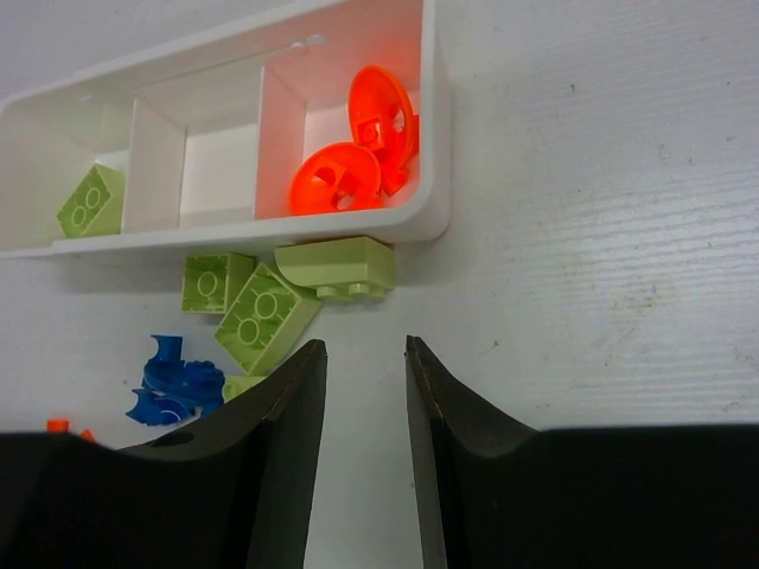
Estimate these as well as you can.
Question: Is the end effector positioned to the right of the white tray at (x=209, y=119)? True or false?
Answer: true

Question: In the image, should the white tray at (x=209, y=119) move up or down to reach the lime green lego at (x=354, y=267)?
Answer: down

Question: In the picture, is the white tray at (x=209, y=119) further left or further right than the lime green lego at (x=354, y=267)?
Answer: left

